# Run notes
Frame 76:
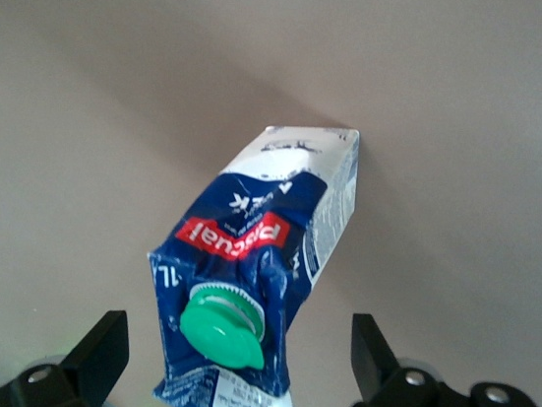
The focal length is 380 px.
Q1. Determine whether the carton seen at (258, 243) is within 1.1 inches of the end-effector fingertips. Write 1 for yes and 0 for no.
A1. 0

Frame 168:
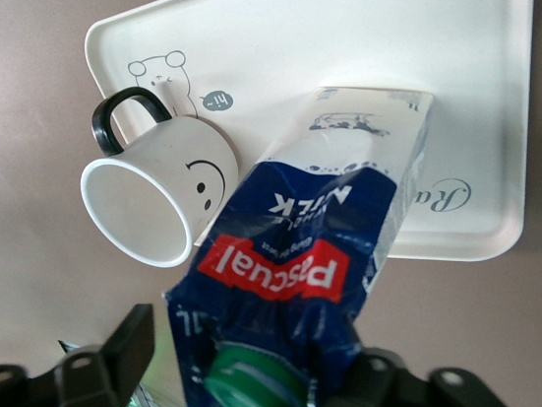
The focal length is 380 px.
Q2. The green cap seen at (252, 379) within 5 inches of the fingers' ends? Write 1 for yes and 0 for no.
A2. 1

